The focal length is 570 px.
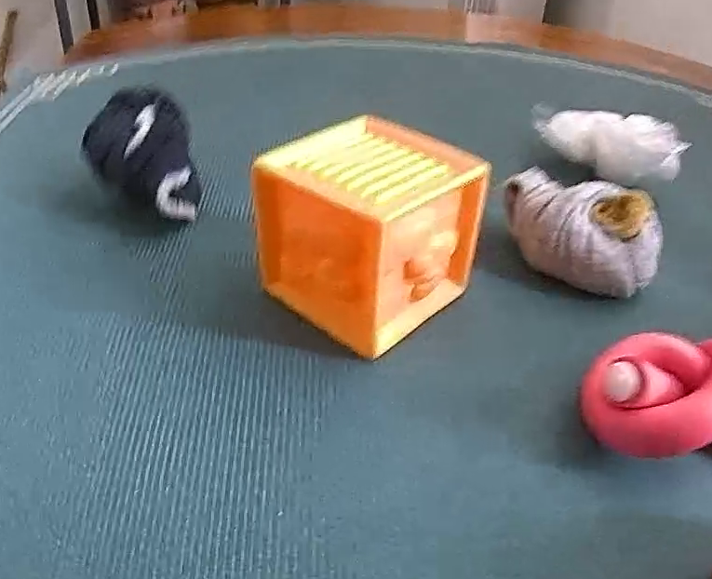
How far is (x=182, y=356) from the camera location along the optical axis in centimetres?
17.9

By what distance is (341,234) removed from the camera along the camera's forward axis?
162 millimetres

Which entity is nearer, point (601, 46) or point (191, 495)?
point (191, 495)

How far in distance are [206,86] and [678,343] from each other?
13.83 inches

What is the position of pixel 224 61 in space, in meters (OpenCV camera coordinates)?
(-0.103, -0.192, 0.439)

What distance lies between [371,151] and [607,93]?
1.163 feet

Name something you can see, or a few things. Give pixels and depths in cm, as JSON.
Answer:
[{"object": "dark sock ball", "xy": [139, 152], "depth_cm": 22.1}, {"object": "green table mat", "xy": [190, 520], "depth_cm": 13.4}, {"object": "light orange cube", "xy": [369, 246], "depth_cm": 15.7}, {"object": "grey sock ball", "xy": [587, 233], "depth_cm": 20.1}, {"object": "white bag", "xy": [608, 144], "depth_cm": 27.0}, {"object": "pink toy", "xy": [673, 397], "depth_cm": 14.5}]

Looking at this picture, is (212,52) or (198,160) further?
(212,52)

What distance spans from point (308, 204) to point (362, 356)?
0.168 ft

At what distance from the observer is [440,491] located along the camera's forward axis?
14.4cm

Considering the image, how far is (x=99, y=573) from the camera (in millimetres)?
120

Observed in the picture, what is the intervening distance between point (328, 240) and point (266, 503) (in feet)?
0.249

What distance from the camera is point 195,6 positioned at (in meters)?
1.380

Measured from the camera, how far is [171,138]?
22.6 centimetres

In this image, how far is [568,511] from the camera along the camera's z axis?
0.457ft

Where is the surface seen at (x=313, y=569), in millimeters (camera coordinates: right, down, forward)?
(-10, 66, 125)

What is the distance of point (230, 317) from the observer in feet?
0.635

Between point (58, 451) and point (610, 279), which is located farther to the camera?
point (610, 279)
